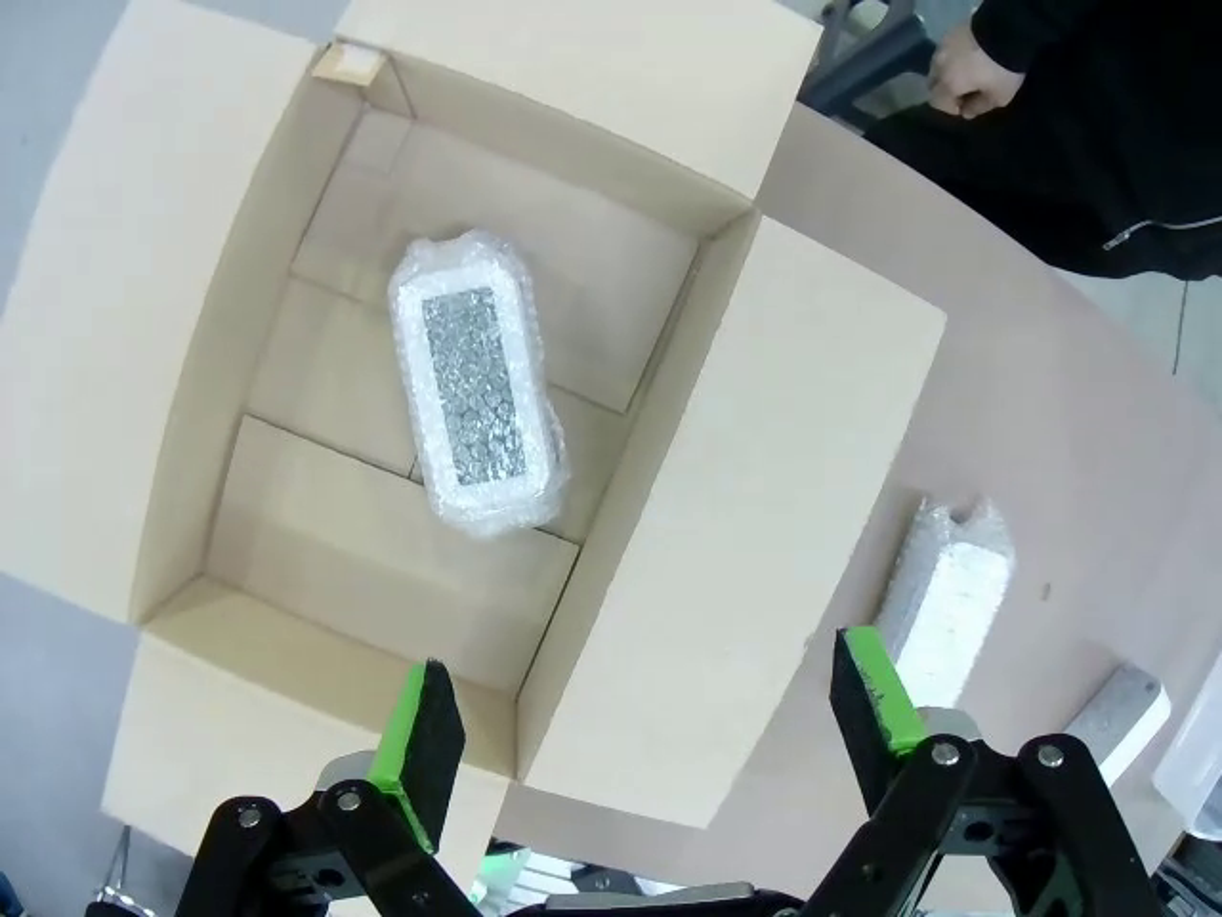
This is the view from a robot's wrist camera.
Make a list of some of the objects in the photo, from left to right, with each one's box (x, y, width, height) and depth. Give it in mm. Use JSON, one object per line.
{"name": "open cardboard box", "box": [0, 0, 943, 881], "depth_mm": 370}
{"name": "bubble wrapped package", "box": [390, 231, 177, 306], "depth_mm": 388}
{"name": "dark chair", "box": [798, 0, 182, 130], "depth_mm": 880}
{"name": "bubble wrapped package", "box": [874, 501, 140, 206], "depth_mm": 441}
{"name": "white rectangular device", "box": [1064, 663, 108, 124], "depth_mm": 498}

